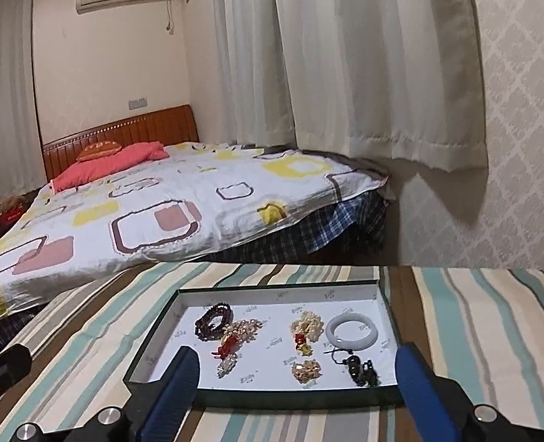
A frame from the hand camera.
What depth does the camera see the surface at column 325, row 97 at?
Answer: Approximately 1120mm.
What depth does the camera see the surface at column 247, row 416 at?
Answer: Approximately 297mm.
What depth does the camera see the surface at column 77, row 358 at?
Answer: Approximately 405mm.
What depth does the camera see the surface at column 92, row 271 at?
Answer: Approximately 691mm.
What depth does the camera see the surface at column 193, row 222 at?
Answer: Approximately 886mm.
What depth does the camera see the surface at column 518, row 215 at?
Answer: Approximately 695mm.
